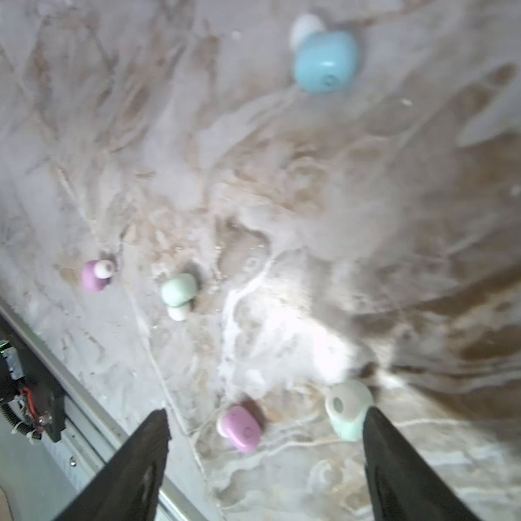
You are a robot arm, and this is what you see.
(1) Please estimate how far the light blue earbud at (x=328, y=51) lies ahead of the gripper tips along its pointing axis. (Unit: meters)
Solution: 0.047
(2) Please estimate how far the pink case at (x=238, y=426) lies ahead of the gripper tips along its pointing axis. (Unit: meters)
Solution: 0.034
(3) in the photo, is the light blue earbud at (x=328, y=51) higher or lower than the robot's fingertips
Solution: Higher
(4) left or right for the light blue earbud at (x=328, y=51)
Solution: right
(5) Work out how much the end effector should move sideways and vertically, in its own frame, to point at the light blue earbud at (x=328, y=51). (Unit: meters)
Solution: right by 0.019, then up by 0.101
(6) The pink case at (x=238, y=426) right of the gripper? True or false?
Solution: False
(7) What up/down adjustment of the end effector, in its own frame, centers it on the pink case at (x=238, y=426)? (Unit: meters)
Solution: down by 0.049
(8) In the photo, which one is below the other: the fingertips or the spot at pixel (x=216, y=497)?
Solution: The spot at pixel (x=216, y=497)
